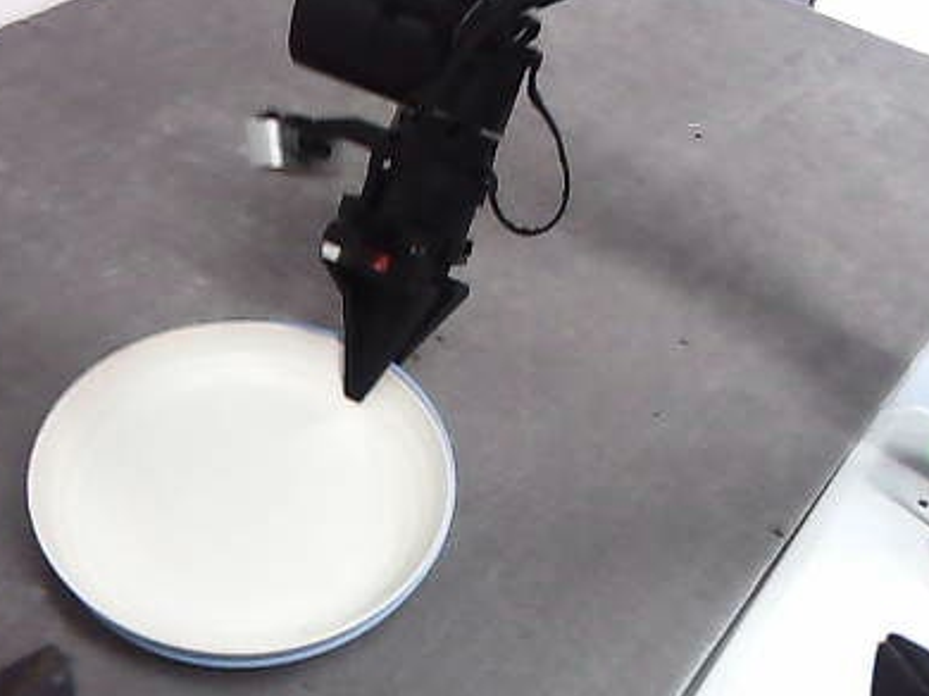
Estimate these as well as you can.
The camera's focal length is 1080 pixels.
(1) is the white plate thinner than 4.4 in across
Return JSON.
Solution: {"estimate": false}
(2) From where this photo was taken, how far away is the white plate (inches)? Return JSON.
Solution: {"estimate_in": 22.8}
